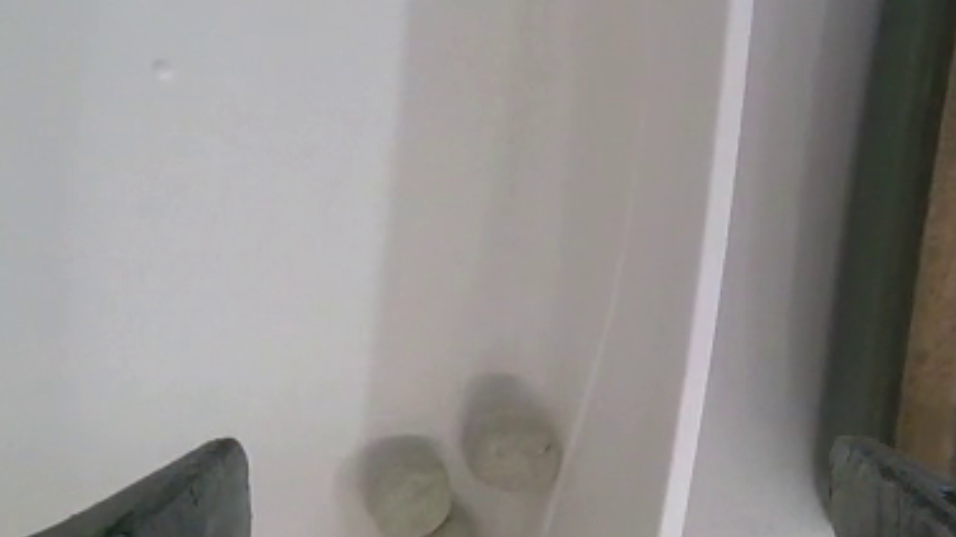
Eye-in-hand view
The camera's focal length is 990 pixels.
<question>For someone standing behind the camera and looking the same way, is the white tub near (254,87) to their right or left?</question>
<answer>Left.</answer>
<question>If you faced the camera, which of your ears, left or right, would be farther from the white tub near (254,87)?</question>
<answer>Left.</answer>
